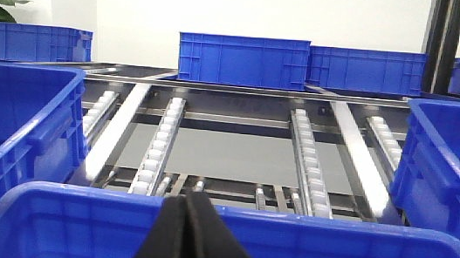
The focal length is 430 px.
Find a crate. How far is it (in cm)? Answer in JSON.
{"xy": [269, 63], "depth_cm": 142.5}
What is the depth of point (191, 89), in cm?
109.1
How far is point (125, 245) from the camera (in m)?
0.444
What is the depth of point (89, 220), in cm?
43.8
